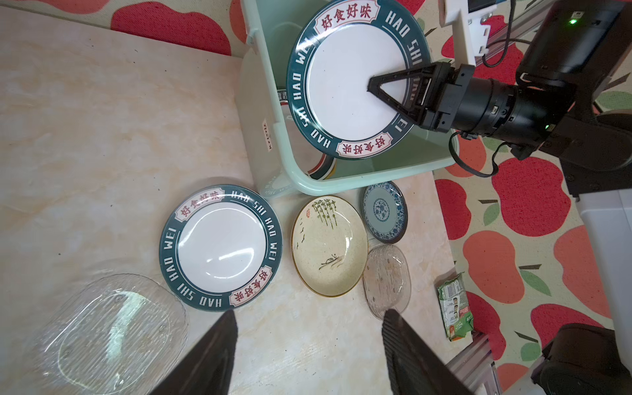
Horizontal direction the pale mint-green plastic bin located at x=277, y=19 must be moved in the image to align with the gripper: right.
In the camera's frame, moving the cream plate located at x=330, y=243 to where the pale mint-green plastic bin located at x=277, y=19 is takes 8.5 cm to the left, 32.1 cm up and 14.6 cm back.
